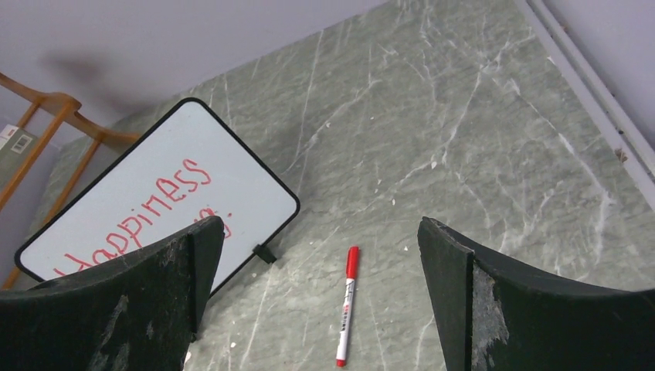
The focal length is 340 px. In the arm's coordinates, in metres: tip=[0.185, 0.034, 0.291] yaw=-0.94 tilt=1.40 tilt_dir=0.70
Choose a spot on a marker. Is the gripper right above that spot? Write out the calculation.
Marker: at (353, 253)
Going straight down, the gripper lands at: (421, 315)
Gap right in the picture ≈ -0.076 m
Gap up in the picture ≈ 0.079 m
Picture right, in the arm's axes = (cos(yaw), sin(yaw)) = (cos(-0.94), sin(-0.94)) = (0.590, -0.808)
Picture up, in the arm's axes = (-sin(yaw), cos(yaw)) = (0.808, 0.590)
Move = gap right × picture right + gap up × picture up = -0.076 × (0.590, -0.808) + 0.079 × (0.808, 0.590) = (0.019, 0.108) m
Target = tip + move = (0.185, 0.034) + (0.019, 0.108) = (0.204, 0.142) m
Distance to move = √(0.019² + 0.108²) = 0.110 m
Lined up (within 0.02 m)? 0.110 ≥ 0.02, so no
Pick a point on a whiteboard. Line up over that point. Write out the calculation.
Whiteboard: at (189, 175)
Going straight down, the gripper lands at: (421, 315)
Gap right in the picture ≈ -0.251 m
Gap up in the picture ≈ 0.162 m
Picture right, in the arm's axes = (cos(yaw), sin(yaw)) = (cos(-0.94), sin(-0.94)) = (0.590, -0.808)
Picture up, in the arm's axes = (-sin(yaw), cos(yaw)) = (0.808, 0.590)
Move = gap right × picture right + gap up × picture up = -0.251 × (0.590, -0.808) + 0.162 × (0.808, 0.590) = (-0.017, 0.298) m
Target = tip + move = (0.185, 0.034) + (-0.017, 0.298) = (0.168, 0.332) m
Distance to move = √((-0.017)² + 0.298²) = 0.298 m
Lined up before moving (within 0.02 m)? 0.298 ≥ 0.02, so no
